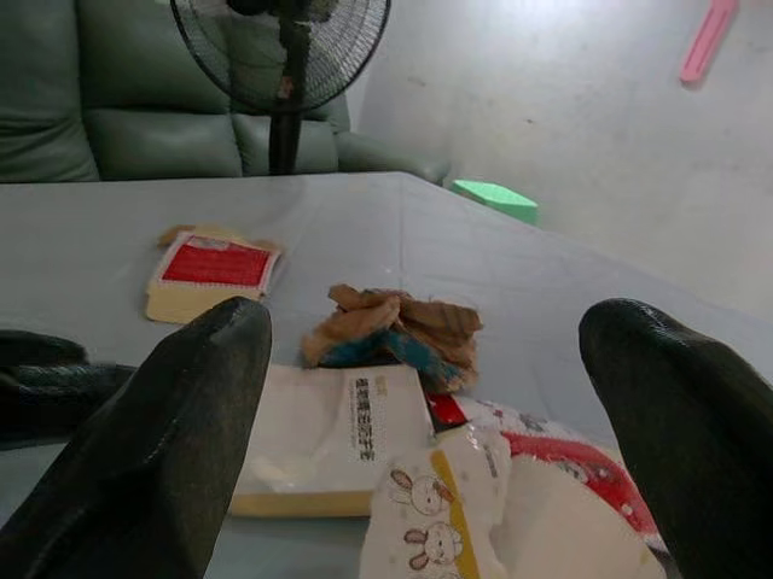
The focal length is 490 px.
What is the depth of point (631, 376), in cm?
8.4
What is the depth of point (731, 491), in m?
0.064
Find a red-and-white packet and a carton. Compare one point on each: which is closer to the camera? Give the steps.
Red-and-white packet: at (568, 484), depth: about 21.1 cm
Carton: at (211, 267), depth: about 38.1 cm
Compare the depths: 21.1 < 38.1
Closer to the camera: red-and-white packet
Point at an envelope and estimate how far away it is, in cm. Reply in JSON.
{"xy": [327, 436], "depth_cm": 24.9}
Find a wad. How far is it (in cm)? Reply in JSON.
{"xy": [393, 329], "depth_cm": 32.7}
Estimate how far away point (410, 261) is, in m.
0.527
